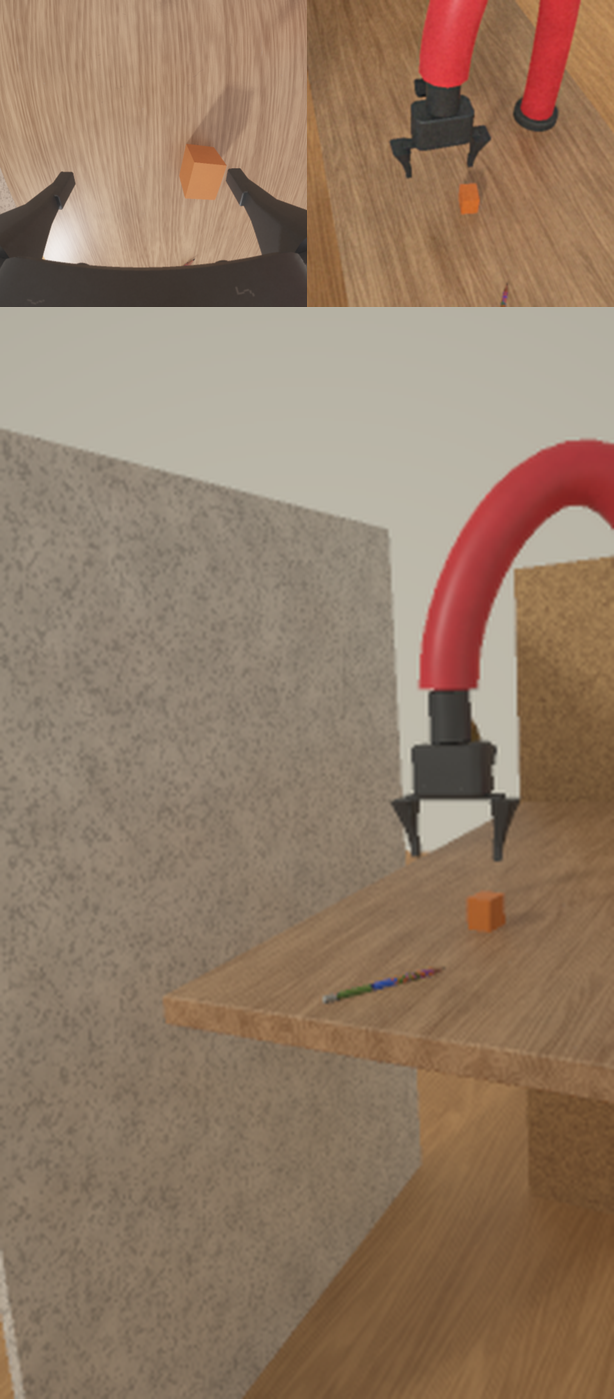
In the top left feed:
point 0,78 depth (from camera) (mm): 151
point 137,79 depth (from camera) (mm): 161
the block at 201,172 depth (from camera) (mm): 159
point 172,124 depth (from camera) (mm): 179
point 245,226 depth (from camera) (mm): 241
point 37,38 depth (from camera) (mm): 139
